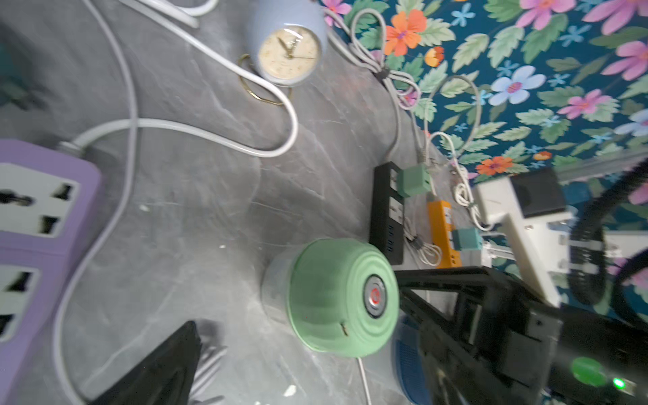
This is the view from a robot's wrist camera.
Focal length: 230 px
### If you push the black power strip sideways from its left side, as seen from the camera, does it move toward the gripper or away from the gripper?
away from the gripper

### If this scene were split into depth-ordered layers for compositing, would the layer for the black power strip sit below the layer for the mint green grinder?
yes

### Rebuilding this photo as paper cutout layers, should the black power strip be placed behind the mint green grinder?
yes

